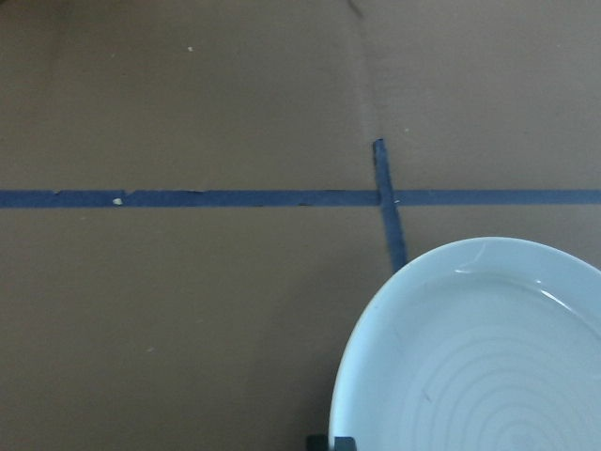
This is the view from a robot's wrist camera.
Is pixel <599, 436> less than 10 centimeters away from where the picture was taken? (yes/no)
No.
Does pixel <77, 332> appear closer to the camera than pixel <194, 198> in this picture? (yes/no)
Yes.
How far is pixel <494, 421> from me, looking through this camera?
20.5 centimeters.
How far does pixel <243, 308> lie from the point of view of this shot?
20.7 centimeters.
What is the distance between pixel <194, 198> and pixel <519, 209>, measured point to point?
19.0 centimeters.
